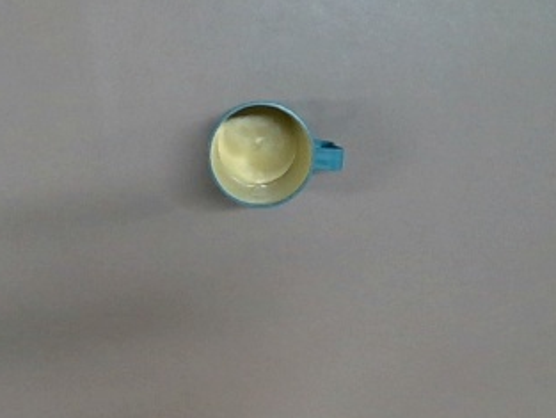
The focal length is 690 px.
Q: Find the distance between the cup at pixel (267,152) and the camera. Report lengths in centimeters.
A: 61 centimeters
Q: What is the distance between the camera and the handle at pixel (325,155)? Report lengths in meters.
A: 0.59 meters
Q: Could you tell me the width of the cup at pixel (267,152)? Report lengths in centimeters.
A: 9 centimeters
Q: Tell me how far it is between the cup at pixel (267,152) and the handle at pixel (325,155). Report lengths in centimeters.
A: 5 centimeters
